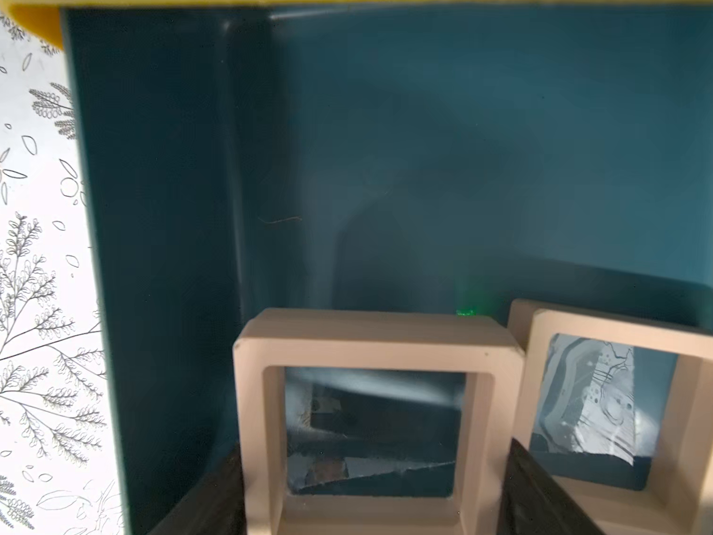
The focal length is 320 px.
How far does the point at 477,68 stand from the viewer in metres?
0.11

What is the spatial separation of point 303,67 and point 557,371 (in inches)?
5.64

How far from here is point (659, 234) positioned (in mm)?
109

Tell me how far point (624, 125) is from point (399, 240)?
0.09 meters

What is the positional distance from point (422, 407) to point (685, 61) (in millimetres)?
148

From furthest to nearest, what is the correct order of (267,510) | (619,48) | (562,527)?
(619,48)
(267,510)
(562,527)

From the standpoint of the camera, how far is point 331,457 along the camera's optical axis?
0.13 meters

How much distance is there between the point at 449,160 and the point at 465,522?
0.11 m

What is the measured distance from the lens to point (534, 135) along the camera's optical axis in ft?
0.37

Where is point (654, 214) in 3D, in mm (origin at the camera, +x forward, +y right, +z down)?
(109, 106, -18)

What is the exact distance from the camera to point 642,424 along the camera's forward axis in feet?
0.38

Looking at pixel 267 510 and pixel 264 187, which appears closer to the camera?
pixel 267 510

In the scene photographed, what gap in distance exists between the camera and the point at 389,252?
121 mm

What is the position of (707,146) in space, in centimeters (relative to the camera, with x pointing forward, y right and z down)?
(10.6, 12.2, -3.9)

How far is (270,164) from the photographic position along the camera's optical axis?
0.12 m

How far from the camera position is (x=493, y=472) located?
0.254 ft

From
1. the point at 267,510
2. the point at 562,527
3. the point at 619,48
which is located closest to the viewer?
the point at 562,527

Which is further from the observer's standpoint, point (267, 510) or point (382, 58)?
point (382, 58)

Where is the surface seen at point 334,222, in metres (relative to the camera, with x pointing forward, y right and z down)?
(0.122, -0.008, -0.016)

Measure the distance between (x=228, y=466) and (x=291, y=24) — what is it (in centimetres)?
13.7

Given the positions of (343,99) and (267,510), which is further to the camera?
(343,99)

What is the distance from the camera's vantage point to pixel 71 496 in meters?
0.15
